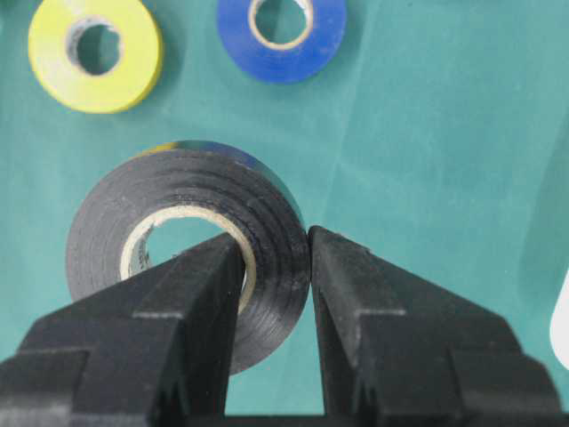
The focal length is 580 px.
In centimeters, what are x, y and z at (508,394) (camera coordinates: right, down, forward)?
(3.0, 2.3, 7.6)

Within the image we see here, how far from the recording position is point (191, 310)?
0.10 meters

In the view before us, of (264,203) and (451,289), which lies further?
(451,289)

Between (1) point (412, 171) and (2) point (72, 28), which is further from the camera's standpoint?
(1) point (412, 171)

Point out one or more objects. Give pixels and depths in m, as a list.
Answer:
- blue roll (281, 31): 0.339 m
- black tape roll (179, 191): 0.148 m

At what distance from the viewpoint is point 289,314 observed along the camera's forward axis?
0.16 metres

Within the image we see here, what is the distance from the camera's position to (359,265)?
0.11m

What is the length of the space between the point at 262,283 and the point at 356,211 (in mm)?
216

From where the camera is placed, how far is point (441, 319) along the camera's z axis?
0.09 metres

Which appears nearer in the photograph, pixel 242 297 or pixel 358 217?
pixel 242 297

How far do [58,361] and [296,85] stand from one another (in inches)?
11.33

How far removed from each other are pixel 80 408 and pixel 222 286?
1.93 inches

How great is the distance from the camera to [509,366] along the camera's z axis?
78 millimetres

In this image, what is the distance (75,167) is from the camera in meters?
0.35

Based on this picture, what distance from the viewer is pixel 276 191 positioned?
14.6 cm

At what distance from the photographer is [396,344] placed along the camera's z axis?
0.264ft

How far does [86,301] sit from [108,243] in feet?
0.20

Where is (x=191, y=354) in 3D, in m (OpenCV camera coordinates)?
(-0.016, 0.023, 0.100)
